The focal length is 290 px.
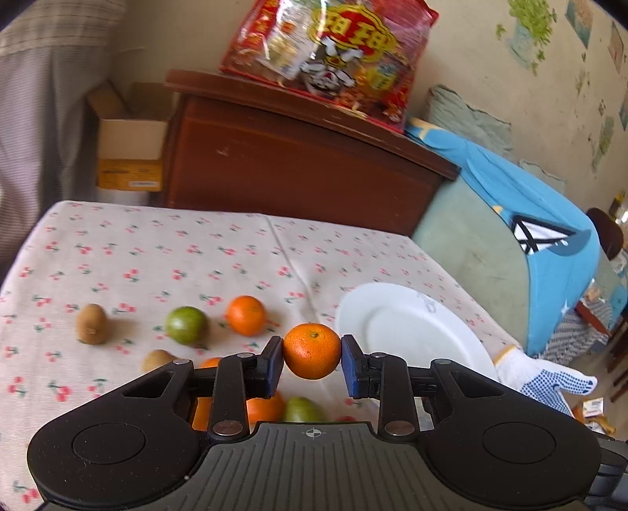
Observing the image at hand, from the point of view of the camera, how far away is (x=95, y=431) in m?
0.05

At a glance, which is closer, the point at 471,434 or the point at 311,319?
the point at 471,434

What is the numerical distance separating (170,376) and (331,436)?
5.8 centimetres

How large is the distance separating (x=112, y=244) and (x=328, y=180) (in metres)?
0.31

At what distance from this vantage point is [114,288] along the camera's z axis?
0.21 meters

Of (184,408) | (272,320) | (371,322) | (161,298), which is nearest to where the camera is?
(184,408)

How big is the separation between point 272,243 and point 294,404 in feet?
0.70

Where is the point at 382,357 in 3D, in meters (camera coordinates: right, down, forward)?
(0.026, 0.032, 0.105)

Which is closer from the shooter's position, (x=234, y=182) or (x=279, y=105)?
(x=279, y=105)

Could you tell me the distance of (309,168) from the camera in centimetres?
40.0

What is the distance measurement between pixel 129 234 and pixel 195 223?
8.2 cm

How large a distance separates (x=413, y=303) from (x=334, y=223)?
0.20m

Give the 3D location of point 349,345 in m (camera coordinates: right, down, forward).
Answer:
(0.016, 0.033, 0.128)

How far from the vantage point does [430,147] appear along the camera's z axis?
53.7 centimetres

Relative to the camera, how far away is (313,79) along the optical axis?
0.46 m

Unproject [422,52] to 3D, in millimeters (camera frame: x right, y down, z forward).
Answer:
(209, -427, 426)

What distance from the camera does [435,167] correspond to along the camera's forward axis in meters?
0.45

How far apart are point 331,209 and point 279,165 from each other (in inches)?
4.53

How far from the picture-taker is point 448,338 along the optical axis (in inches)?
12.67

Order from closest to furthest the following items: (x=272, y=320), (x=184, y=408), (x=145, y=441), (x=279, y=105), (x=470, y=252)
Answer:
(x=145, y=441), (x=184, y=408), (x=272, y=320), (x=279, y=105), (x=470, y=252)

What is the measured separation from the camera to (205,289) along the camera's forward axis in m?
0.25

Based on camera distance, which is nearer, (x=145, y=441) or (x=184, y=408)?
(x=145, y=441)

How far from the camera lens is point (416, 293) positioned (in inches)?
14.03
